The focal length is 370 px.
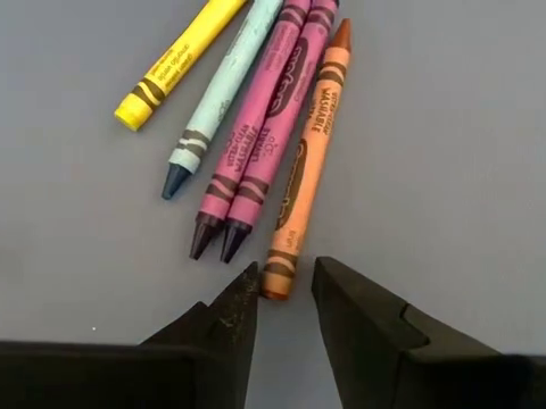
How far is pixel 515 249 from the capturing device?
11.5 centimetres

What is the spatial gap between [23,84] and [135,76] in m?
0.04

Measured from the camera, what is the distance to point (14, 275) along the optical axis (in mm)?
101

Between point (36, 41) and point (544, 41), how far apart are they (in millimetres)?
169

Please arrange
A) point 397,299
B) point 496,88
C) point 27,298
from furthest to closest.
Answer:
point 496,88, point 27,298, point 397,299

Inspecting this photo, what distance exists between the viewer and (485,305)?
0.11 metres

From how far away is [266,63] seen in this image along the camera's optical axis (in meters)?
0.11

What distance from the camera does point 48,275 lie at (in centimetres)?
10.2

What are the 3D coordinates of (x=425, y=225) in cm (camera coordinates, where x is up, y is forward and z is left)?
(-0.6, 11.4, -4.6)

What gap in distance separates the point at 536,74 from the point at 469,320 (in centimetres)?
8.4

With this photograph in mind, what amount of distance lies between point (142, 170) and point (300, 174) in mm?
48

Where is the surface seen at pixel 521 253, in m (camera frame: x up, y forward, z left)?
(-0.015, 0.115, -0.074)

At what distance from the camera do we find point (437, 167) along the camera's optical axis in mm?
118

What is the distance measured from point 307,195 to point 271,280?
26mm

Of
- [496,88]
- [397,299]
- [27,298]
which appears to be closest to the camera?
[397,299]

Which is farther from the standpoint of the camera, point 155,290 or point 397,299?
point 155,290

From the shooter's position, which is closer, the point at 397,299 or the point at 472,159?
the point at 397,299

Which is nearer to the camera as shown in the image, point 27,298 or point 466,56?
point 27,298

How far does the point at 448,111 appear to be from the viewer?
0.12 metres

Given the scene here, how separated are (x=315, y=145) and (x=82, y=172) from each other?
7.1cm

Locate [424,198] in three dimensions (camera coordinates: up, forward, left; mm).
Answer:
(2, 116, -46)

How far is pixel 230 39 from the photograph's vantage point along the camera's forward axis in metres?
0.12

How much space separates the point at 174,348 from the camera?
0.114ft
